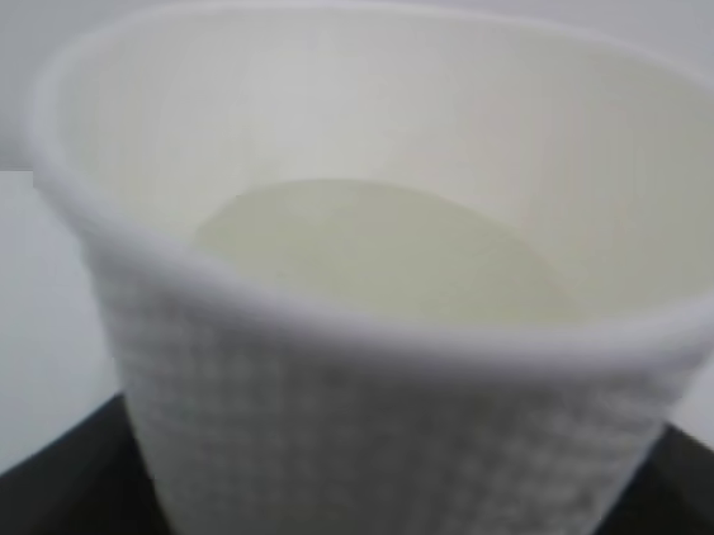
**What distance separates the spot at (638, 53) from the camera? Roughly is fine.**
29 cm

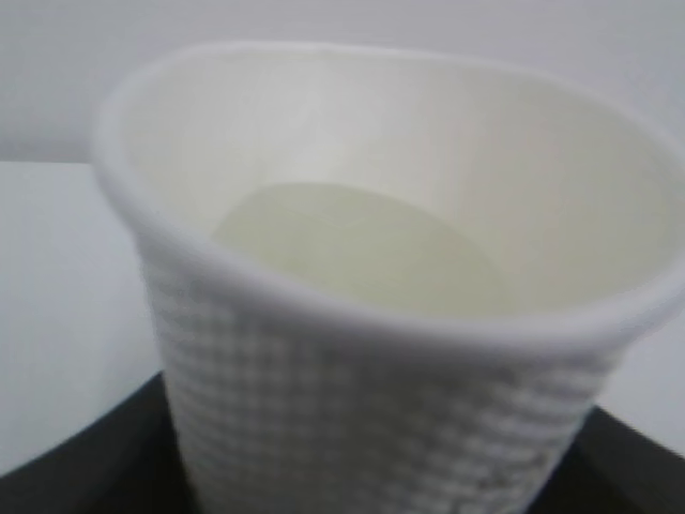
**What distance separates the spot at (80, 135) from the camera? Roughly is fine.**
29 cm

